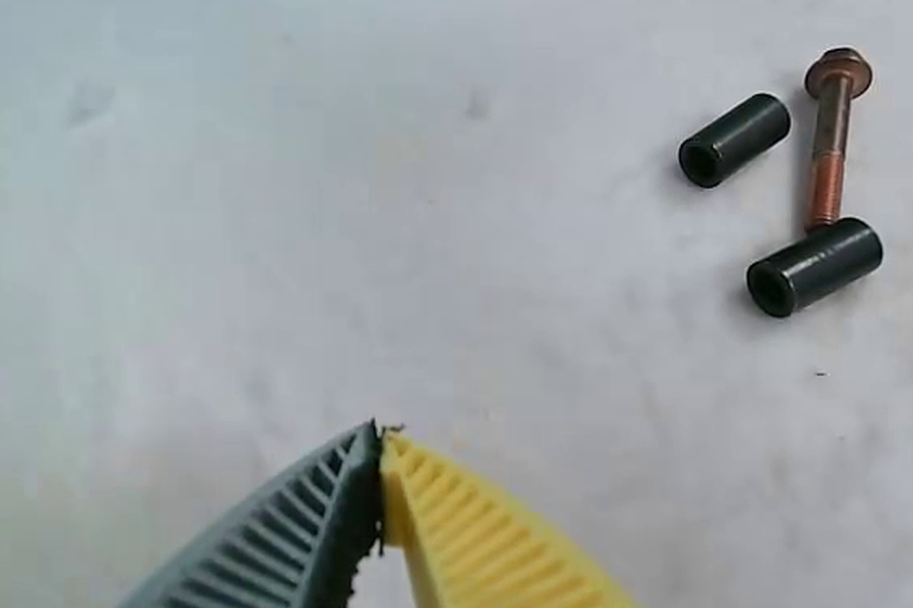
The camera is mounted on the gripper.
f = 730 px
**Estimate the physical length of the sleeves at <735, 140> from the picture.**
37 mm

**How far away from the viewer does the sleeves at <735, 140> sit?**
227 mm

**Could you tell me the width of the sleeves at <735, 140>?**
17 mm

